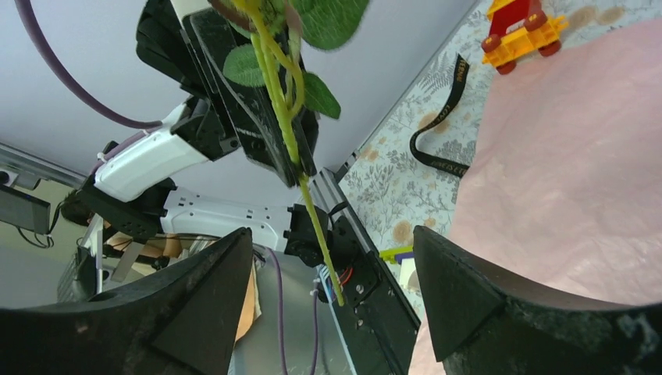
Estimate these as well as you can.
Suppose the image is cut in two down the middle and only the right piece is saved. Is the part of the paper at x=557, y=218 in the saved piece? Yes
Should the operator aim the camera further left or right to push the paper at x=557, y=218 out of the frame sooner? Left
